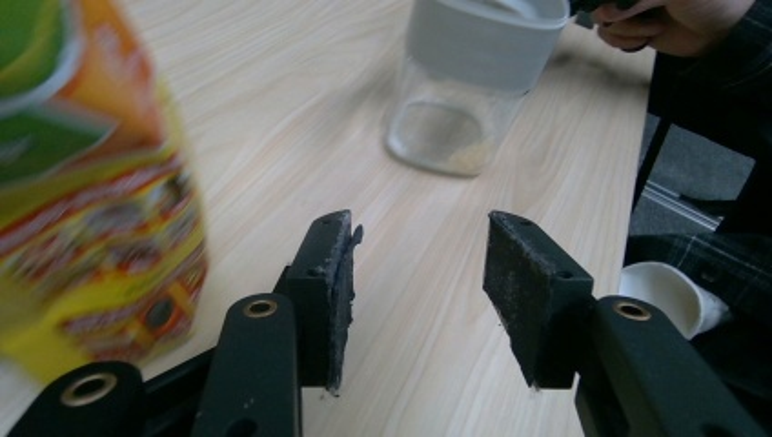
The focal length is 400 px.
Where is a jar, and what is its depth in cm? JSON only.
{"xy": [468, 86], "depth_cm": 20.0}
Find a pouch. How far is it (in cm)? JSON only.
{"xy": [86, 173], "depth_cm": 8.6}
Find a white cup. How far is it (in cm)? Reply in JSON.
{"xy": [669, 295], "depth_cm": 30.0}
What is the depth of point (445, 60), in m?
0.193
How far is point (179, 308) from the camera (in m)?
0.145
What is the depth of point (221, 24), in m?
0.312
